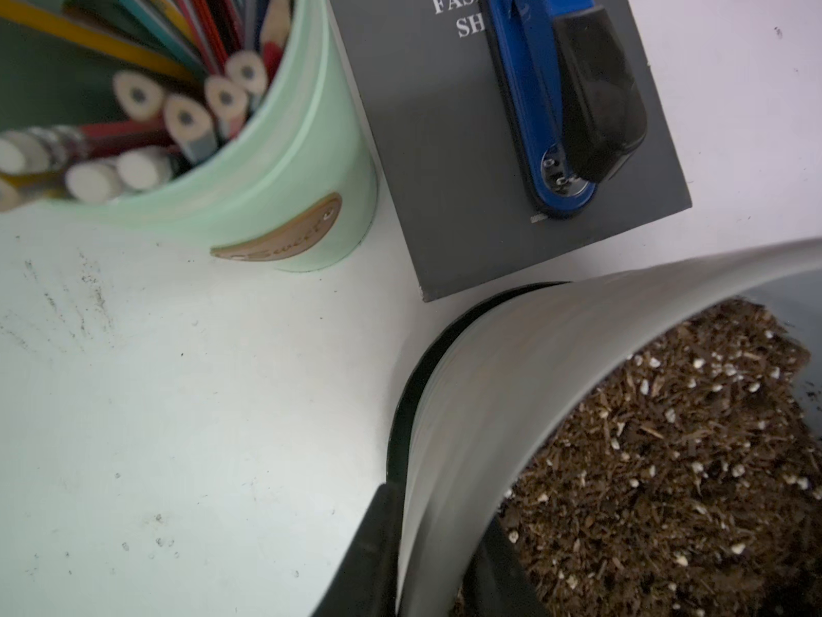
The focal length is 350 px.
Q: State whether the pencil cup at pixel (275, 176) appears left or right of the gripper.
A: left
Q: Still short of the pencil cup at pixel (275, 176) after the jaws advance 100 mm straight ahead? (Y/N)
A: N
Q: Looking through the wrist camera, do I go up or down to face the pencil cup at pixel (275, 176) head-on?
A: up
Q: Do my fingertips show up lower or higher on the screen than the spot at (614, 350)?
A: lower
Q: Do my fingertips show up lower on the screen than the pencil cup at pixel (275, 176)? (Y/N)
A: Y
